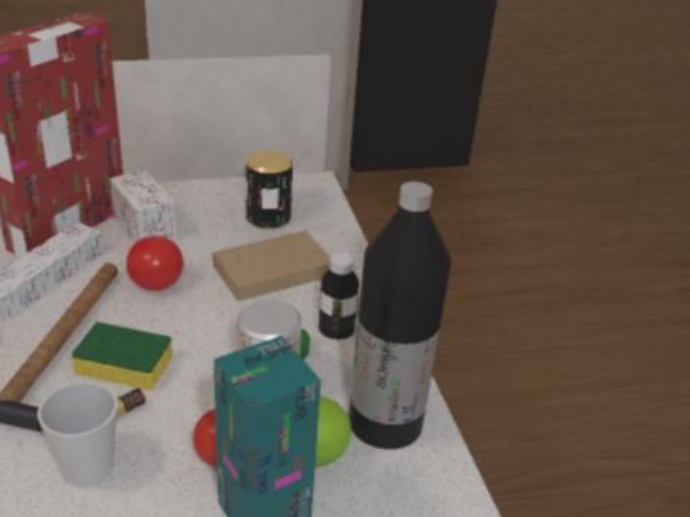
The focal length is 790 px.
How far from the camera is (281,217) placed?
4.134 ft

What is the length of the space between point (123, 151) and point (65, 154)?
31.4 centimetres

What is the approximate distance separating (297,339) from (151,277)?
27.5cm

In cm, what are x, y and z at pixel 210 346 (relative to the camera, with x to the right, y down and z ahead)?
(-17.4, 11.5, 102.1)

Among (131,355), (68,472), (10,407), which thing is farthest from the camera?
(131,355)

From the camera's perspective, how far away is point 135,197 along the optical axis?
46.37 inches

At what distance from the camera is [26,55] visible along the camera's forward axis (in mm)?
1017

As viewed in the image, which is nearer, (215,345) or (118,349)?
(118,349)

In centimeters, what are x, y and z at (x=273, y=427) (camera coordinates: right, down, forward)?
(-6.3, 14.9, 69.1)

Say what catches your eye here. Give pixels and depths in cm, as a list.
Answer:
- box (271, 265): 113.8 cm
- bottle (399, 323): 79.7 cm
- cup (76, 416): 83.9 cm
- hammer (34, 365): 93.2 cm

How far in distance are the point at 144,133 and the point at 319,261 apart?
494 millimetres

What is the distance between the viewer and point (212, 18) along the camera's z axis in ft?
7.985

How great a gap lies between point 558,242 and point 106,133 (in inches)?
68.38

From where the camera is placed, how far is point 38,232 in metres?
1.142

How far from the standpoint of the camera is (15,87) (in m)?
1.019

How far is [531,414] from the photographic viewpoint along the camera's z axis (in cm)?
190.9

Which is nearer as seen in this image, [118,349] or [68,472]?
[68,472]

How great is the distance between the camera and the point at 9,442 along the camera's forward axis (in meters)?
0.862
